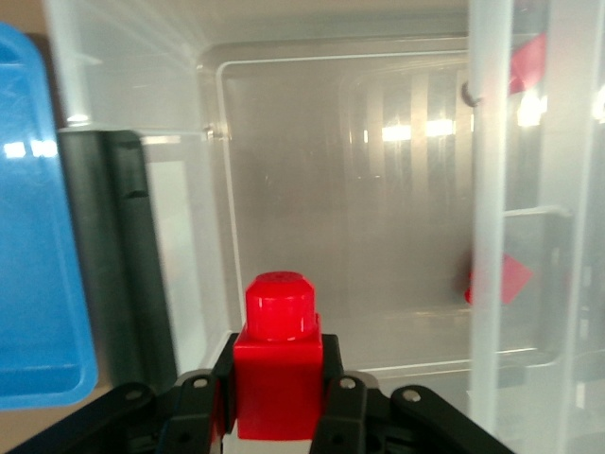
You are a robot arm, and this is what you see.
Prompt: Measure how far the spot at pixel [1, 205] and the spot at pixel [276, 324] are from each other.
[1] 13.2 in
[2] 7.8 in
[3] 22.5 in
Response: [1]

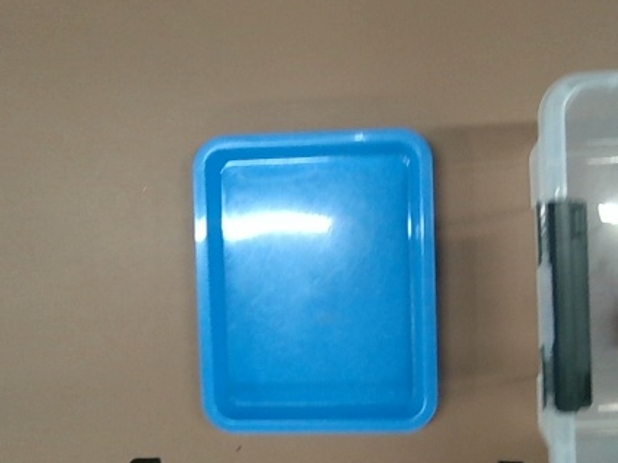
Prompt: Measure how far the spot at pixel [196, 88] and the spot at pixel [319, 319] are from each other.
[1] 11.9 in
[2] 19.9 in
[3] 7.2 in
Response: [1]

